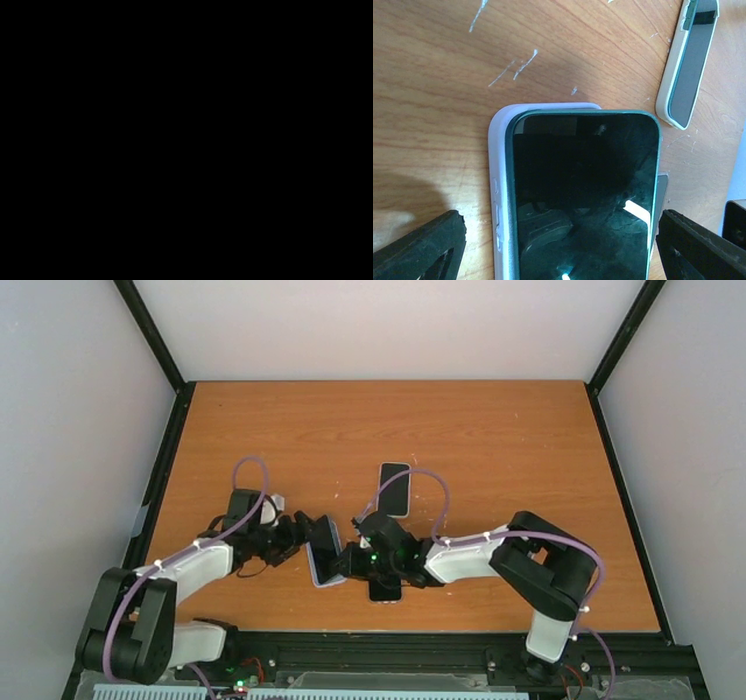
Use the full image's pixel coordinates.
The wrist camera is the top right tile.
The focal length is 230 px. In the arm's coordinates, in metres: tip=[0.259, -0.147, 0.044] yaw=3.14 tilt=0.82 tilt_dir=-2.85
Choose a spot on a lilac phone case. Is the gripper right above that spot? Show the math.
Lilac phone case: at (498, 175)
Spot straight below the gripper: (549, 218)
Gap right in the picture: about -0.014 m
Gap up in the picture: about 0.019 m
Picture right, in the arm's axes = (cos(yaw), sin(yaw)) = (cos(3.14), sin(3.14)) = (-1.000, 0.002)
Picture up, in the arm's axes = (-sin(yaw), cos(yaw)) = (-0.002, -1.000)
Move = gap right * picture right + gap up * picture up = -0.014 * (-1.000, 0.002) + 0.019 * (-0.002, -1.000) = (0.014, -0.019) m
Target = tip + move = (0.259, -0.147) + (0.014, -0.019) = (0.273, -0.166) m
Distance to move = sqrt(0.014^2 + (-0.019)^2) = 0.024 m
Lined up (within 0.02 m)? 0.024 >= 0.02, so no
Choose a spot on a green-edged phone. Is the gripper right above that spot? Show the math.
Green-edged phone: at (582, 186)
Spot straight below the gripper: (549, 218)
Gap right in the picture: about 0.014 m
Gap up in the picture: about 0.012 m
Picture right, in the arm's axes = (cos(yaw), sin(yaw)) = (cos(3.14), sin(3.14)) = (-1.000, 0.002)
Picture up, in the arm's axes = (-sin(yaw), cos(yaw)) = (-0.002, -1.000)
Move = gap right * picture right + gap up * picture up = 0.014 * (-1.000, 0.002) + 0.012 * (-0.002, -1.000) = (-0.014, -0.012) m
Target = tip + move = (0.259, -0.147) + (-0.014, -0.012) = (0.245, -0.159) m
Distance to move = sqrt((-0.014)^2 + (-0.012)^2) = 0.018 m
Lined up (within 0.02 m)? 0.018 < 0.02, so yes
